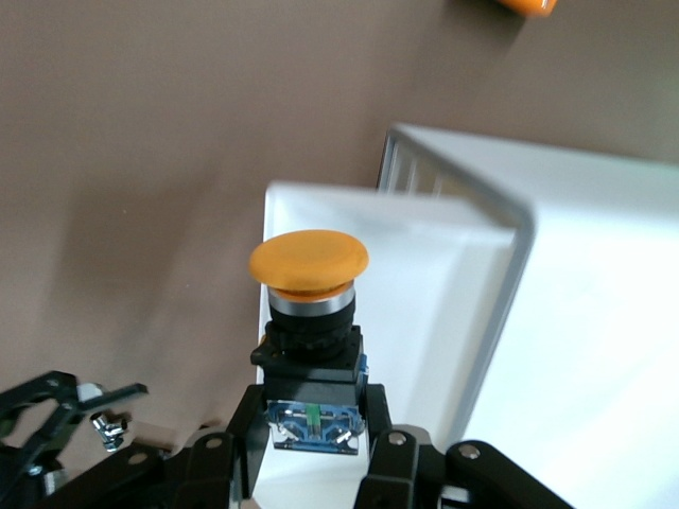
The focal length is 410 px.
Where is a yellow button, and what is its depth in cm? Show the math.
Position in the image: (314, 262)
Edges: (249, 262), (367, 262)
Apparent size = 367 - 249 = 118 px
True size: about 3.8 cm
Distance from the camera = focal length * true size / apparent size = 410 * 3.8 / 118 = 13.2 cm
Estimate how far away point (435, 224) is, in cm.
19.1
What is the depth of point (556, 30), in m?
0.406
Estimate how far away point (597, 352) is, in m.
0.226
